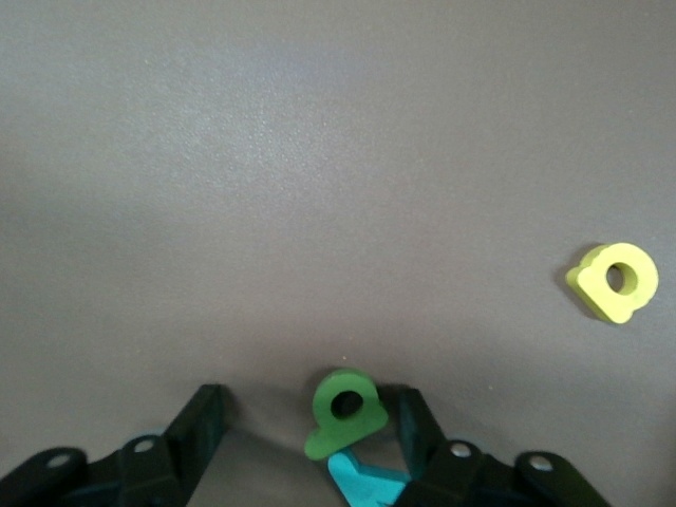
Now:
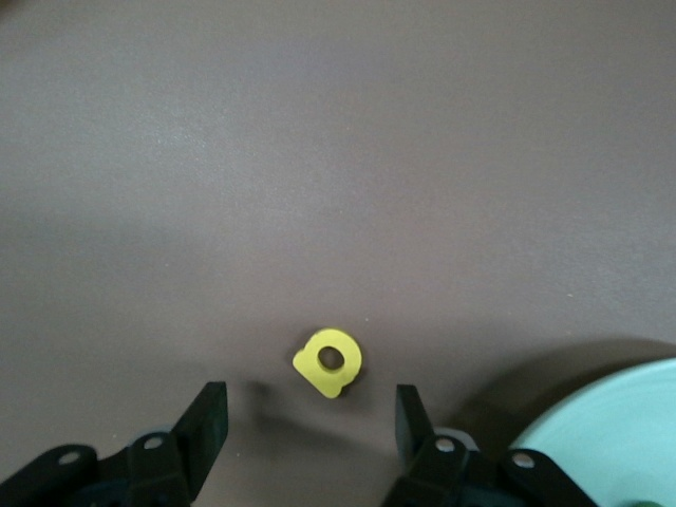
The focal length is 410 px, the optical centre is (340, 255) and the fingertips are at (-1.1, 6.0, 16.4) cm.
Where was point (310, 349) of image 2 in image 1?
[597, 266]
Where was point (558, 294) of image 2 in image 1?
out of view
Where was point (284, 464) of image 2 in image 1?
[554, 405]
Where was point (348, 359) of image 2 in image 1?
[642, 278]
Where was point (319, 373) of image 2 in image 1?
[608, 294]
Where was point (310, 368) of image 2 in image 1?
[597, 289]
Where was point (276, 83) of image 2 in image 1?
out of view
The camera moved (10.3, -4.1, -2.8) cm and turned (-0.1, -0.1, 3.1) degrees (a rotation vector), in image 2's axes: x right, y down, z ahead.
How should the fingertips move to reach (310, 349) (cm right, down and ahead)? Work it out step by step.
In image 1: (597, 266)
Lens distortion: small
Without the rotation = (597, 266) rotated by (0.1, 0.1, -3.1) degrees = (598, 251)
Disparity in x = 598 - 310 = 288 px
Pixels from centre = 598 - 340 = 258 px
Depth = (focal length × move right - pixels from centre × move ahead) / disparity = (410 × 10.3 - 258 × (-2.8)) / 288 = (4223 - (-722.4)) / 288 = 4945.4 / 288 = 17.2 cm
Right of the camera = (x - centre x) × depth / focal length = (310 - 340) × 17.2 / 410 = -1.3 cm
Down from the camera = (y - centre y) × depth / focal length = (349 - 255) × 17.2 / 410 = 3.9 cm
Offset = (right, down, depth) - fingertips = (-1.3, 3.9, 17.2) - (-1.1, 6.0, 16.4) = (-0.2, -2.1, 0.8) cm
Between the fingers? no
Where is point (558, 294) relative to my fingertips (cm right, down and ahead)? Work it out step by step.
In image 1: out of view, so can't triangulate
Estimated depth ≈ 17.4 cm
Right of the camera = (x - centre x) × depth / focal length = (558 - 340) × 17.4 / 410 = 9.3 cm
Down from the camera = (y - centre y) × depth / focal length = (294 - 255) × 17.4 / 410 = 1.7 cm
Offset = (right, down, depth) - fingertips = (9.3, 1.7, 17.4) - (-1.1, 6.0, 16.4) = (10.4, -4.3, 1.0) cm
Between the fingers? no
